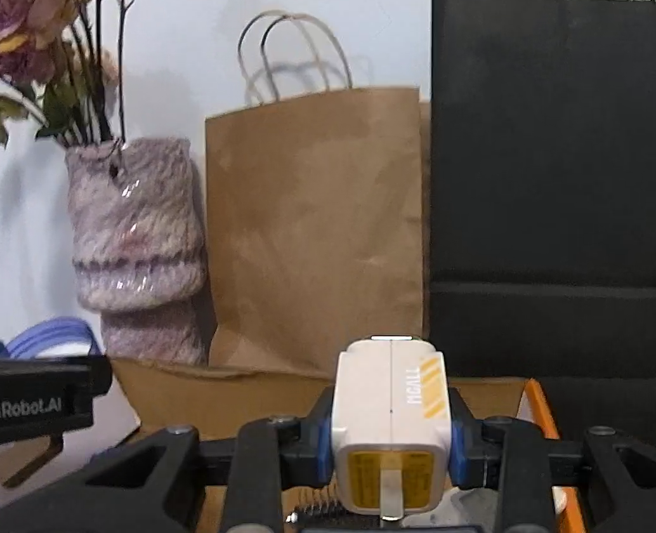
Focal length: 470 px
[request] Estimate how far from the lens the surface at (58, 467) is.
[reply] 0.267 metres.
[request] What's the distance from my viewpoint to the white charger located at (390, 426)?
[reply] The depth is 0.108 metres.
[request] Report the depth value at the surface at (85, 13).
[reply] Estimated at 0.300 metres.
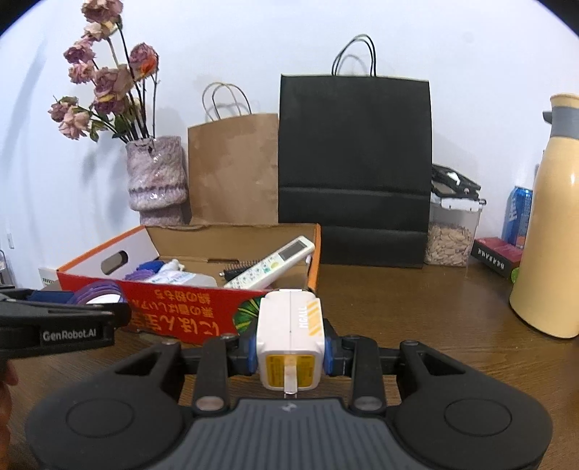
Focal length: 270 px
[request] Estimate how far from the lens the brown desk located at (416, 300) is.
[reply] 0.330 metres.
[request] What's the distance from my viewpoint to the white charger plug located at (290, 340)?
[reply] The depth is 0.110 metres.
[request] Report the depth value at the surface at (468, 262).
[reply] Estimated at 0.445 metres.
